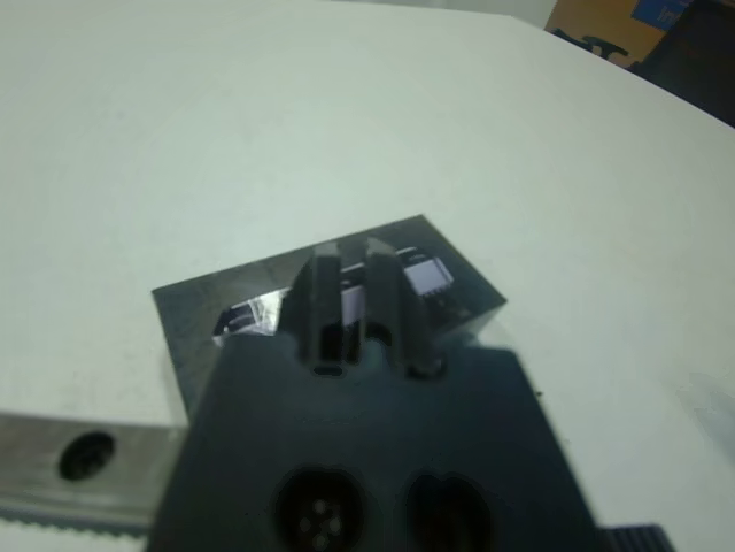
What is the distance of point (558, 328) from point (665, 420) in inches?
2.05

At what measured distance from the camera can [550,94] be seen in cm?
39.2

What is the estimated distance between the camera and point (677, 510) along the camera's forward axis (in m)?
0.111

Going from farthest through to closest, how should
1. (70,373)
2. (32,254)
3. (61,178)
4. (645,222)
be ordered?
(645,222), (61,178), (32,254), (70,373)

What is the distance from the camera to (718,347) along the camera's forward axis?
0.166 m

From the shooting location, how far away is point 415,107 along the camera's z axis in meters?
0.303

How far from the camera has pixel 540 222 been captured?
0.699 ft

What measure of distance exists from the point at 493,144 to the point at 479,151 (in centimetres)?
2.3

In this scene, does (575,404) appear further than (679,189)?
No

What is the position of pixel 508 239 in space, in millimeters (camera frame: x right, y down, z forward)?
(91, -22, 196)

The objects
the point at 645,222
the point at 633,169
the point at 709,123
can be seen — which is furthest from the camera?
the point at 709,123

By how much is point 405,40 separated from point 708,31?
1339mm

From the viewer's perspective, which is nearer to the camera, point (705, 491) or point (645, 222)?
point (705, 491)

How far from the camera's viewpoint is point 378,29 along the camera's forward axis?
46.3 centimetres

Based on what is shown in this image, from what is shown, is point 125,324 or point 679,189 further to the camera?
point 679,189

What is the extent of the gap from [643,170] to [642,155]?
0.115 feet

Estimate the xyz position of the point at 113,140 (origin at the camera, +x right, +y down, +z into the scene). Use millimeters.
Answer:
(-140, -81, 199)

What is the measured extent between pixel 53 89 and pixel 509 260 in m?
0.320

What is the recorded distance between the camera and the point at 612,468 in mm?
118

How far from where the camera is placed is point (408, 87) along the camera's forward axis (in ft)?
1.087

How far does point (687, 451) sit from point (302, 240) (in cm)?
18.2

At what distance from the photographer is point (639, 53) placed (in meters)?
1.505

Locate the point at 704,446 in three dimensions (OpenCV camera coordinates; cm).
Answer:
(14.1, 6.7, 12.8)
